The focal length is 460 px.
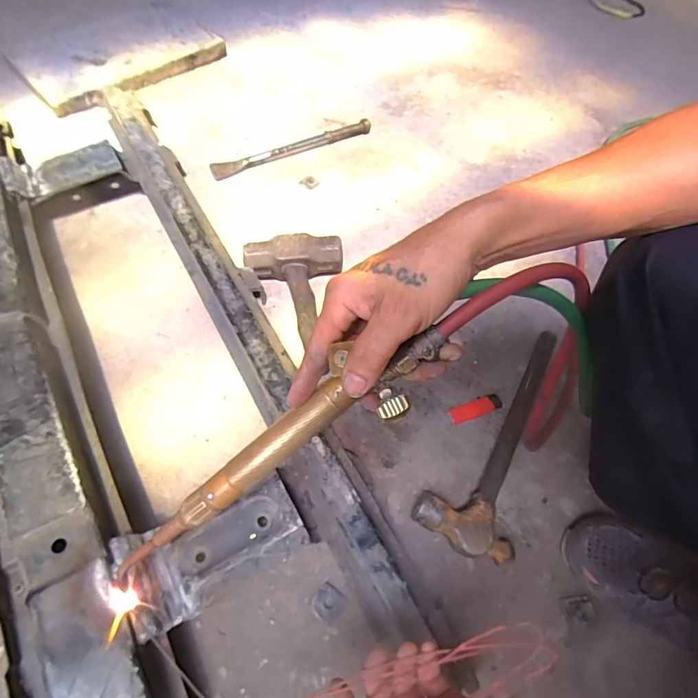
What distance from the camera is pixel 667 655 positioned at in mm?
479

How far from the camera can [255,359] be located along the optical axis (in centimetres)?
59.4

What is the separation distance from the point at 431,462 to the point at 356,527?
0.164 m

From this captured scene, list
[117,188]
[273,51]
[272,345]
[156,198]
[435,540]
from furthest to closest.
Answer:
[273,51]
[117,188]
[156,198]
[272,345]
[435,540]

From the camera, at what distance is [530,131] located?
1.030m

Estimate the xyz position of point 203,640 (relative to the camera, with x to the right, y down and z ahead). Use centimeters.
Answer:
(-15.5, 31.0, 48.7)

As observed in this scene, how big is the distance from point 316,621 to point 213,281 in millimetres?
457

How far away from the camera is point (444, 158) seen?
96.6 centimetres

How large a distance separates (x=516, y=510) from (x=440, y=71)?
1.046 m

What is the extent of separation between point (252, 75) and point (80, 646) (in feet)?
3.736

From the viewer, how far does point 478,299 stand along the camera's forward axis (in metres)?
0.305

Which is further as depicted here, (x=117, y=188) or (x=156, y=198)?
(x=117, y=188)

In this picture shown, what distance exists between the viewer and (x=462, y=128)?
3.383ft

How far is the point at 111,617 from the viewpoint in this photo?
0.410 m

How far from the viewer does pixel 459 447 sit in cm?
62.6

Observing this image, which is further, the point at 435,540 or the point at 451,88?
the point at 451,88

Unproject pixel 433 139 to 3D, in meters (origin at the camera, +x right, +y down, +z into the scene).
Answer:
(0.187, -0.462, 1.007)

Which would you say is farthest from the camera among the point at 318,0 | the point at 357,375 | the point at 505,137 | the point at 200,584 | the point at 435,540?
the point at 318,0

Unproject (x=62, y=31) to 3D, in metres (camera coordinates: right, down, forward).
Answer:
(-0.708, -0.785, 1.130)

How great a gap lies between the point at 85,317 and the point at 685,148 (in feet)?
2.475

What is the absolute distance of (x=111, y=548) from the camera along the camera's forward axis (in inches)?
17.56

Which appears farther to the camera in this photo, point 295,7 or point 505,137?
point 295,7

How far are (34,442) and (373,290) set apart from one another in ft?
1.385
